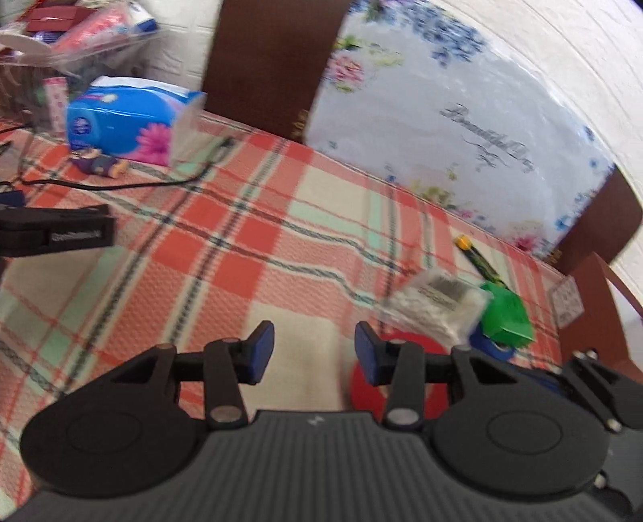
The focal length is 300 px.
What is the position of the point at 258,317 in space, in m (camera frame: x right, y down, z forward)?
(-0.037, 0.040, 0.195)

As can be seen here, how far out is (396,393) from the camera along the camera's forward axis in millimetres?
67

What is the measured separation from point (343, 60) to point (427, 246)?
0.788ft

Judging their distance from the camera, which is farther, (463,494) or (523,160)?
(523,160)

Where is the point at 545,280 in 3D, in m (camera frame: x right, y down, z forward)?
(0.375, 0.037, 0.377)

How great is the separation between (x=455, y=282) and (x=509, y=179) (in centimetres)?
24.4

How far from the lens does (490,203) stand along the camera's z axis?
1.280 ft

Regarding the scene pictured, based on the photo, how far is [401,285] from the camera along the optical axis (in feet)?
0.854

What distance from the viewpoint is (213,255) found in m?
0.213

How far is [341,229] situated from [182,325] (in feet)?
0.553

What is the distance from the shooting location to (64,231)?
0.388 ft

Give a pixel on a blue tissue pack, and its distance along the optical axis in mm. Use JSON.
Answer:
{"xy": [124, 124], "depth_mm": 214}

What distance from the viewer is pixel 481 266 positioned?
31.6 centimetres

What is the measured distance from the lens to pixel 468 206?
403 mm

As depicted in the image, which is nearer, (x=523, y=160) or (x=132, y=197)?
(x=132, y=197)

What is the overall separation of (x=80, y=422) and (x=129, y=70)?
44.3 cm

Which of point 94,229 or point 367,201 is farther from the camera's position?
point 367,201

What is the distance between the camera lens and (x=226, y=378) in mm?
76
